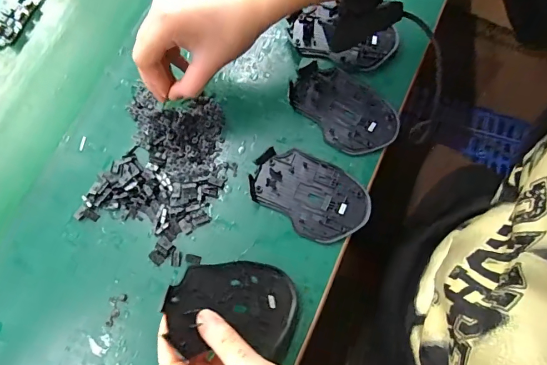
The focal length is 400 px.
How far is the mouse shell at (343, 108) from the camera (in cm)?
40.6
